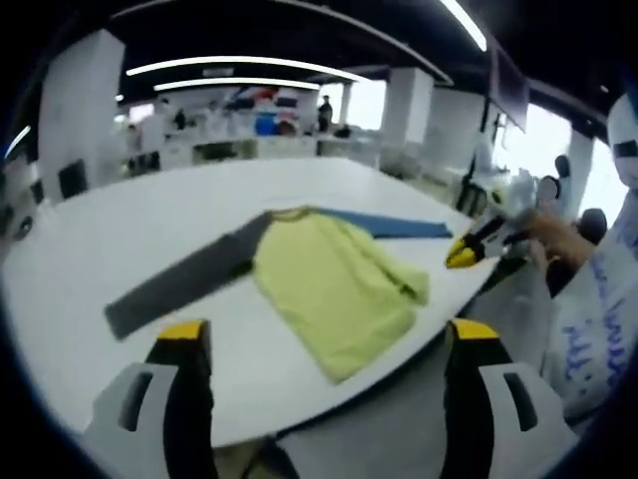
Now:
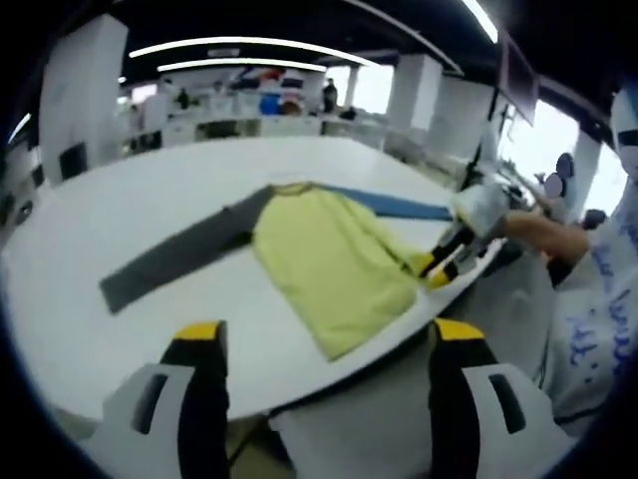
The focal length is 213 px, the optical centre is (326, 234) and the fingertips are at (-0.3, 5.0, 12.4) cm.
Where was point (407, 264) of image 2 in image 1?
[406, 286]
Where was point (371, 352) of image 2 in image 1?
[373, 375]
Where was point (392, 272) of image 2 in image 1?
[391, 296]
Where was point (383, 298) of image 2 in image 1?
[383, 322]
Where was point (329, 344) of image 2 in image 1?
[332, 369]
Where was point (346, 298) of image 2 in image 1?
[347, 324]
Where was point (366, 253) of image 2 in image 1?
[365, 277]
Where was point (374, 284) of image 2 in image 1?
[374, 309]
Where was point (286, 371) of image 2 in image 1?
[292, 395]
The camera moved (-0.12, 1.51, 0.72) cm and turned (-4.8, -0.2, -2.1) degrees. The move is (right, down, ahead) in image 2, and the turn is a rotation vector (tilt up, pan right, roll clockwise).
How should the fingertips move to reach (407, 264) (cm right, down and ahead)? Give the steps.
In image 1: (406, 286)
Lens distortion: small
Corrected for the turn = (406, 286) rotated by (4.8, 0.2, 2.1) degrees = (404, 270)
Parallax in y = 270 - 264 = 6 px, too small to triangulate
Depth by eye ~ 35.2 cm
Right of the camera ~ 14.2 cm
Down from the camera ~ 5.4 cm
Offset = (right, down, depth) - fingertips = (14.2, 5.4, 35.2) - (-0.3, 5.0, 12.4) = (14.5, 0.4, 22.8) cm
Is that point where the fingertips would close? no
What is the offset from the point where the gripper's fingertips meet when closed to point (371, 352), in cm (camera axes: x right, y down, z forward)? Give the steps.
In image 1: (373, 375)
Lens distortion: too large to triangulate
Depth by eye ~ 23.0 cm
Right of the camera ~ 5.6 cm
Down from the camera ~ 14.7 cm
Offset = (right, down, depth) - fingertips = (5.6, 14.7, 23.0) - (-0.3, 5.0, 12.4) = (5.9, 9.7, 10.6) cm
Is that point where the fingertips would close? no
